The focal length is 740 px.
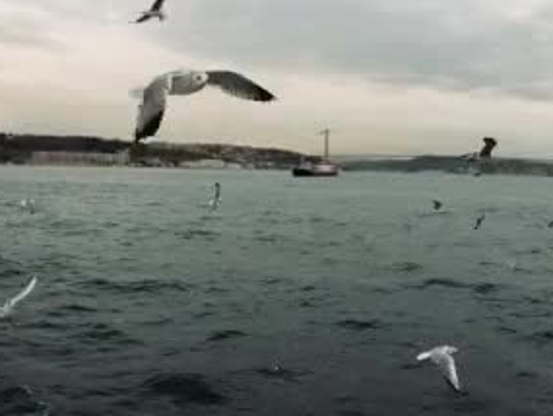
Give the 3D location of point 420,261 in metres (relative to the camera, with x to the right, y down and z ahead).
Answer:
(4.04, 1.50, 21.09)

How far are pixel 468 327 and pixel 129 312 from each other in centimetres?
578

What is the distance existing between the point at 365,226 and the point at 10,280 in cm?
2008

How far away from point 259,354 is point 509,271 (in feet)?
37.2

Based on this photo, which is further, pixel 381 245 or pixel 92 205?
pixel 92 205

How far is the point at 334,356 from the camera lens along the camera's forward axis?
402 inches

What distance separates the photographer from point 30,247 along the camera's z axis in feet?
71.9

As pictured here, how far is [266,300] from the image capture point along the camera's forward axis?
14.4 metres

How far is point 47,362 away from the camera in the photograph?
31.3ft

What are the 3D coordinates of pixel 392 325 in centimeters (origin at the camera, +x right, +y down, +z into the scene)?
(191, 193, 1233)

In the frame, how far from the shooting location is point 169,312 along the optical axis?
42.7ft

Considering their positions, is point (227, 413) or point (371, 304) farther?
point (371, 304)

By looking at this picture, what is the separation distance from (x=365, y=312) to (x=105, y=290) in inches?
210

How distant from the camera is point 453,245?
25634 millimetres

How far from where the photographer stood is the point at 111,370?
9.26 meters

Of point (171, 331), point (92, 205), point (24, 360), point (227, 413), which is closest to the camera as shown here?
point (227, 413)

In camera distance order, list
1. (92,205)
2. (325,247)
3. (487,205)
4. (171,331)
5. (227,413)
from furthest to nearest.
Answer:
1. (487,205)
2. (92,205)
3. (325,247)
4. (171,331)
5. (227,413)

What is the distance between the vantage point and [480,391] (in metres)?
8.88

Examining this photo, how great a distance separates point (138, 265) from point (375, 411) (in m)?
11.6

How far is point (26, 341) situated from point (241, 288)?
5794 millimetres

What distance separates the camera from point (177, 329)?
11636 mm

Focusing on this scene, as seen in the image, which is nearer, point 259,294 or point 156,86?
point 156,86

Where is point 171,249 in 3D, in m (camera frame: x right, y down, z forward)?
(-3.14, 1.24, 22.02)
